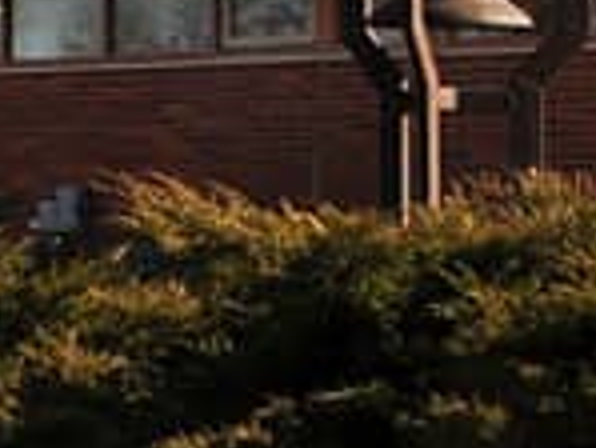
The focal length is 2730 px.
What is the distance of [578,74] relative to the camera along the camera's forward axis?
52.5 feet

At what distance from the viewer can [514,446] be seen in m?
6.47

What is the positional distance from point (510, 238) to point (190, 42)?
11.2 metres

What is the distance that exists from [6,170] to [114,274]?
9.43 meters

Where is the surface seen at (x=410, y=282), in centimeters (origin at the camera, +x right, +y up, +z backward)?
(29, -15, -711)

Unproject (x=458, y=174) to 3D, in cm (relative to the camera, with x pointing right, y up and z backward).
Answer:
(99, 31, -1674)

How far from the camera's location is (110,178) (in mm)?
18470

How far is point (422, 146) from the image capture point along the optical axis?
9.07 m

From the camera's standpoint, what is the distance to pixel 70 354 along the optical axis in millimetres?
8082

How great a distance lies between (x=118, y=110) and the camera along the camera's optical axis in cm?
1862

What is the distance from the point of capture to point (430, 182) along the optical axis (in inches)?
353

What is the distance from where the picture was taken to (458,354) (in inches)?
264

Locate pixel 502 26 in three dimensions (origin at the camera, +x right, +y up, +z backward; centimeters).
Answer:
(69, 67, -918)

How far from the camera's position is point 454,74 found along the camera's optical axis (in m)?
16.5
